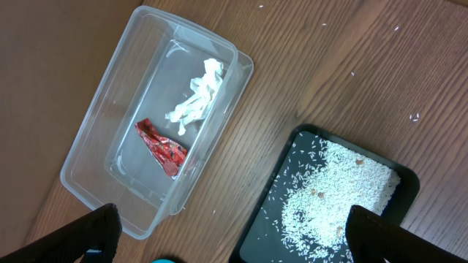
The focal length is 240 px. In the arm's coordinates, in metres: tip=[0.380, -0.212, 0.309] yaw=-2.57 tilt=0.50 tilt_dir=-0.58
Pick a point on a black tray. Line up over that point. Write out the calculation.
Black tray: pixel (406, 190)
Going straight down, the gripper lands at: (273, 155)
Error right in the image ≈ 0.194 m
Error up in the image ≈ -0.044 m
Image right, in the arm's axes = (cos(yaw), sin(yaw)) = (cos(-2.57), sin(-2.57)) = (-0.841, -0.541)
Image up, in the arm's axes = (-sin(yaw), cos(yaw)) = (0.541, -0.841)
Move = error right × image right + error up × image up = 0.194 × (-0.841, -0.541) + (-0.044) × (0.541, -0.841) = (-0.187, -0.068) m
New position = tip + move = (0.380, -0.212) + (-0.187, -0.068) = (0.193, -0.280) m
Length of the move = √((-0.187)² + (-0.068)²) = 0.199 m
Lined up before the move (within 0.02 m)? 0.199 ≥ 0.02, so no
